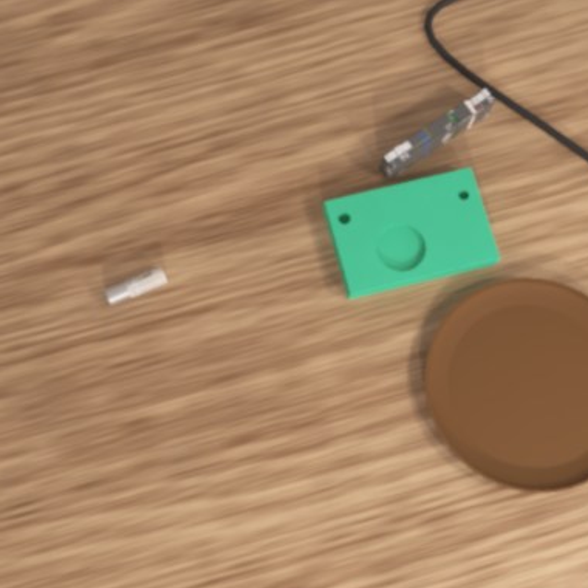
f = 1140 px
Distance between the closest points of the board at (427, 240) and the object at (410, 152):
10 millimetres
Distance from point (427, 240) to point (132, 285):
244 millimetres
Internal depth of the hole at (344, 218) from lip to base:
10 millimetres
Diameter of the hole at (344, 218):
10 millimetres
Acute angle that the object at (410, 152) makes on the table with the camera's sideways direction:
35 degrees
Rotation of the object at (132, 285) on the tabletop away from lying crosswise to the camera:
25 degrees
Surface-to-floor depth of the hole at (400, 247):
5 millimetres
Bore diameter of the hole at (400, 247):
41 millimetres
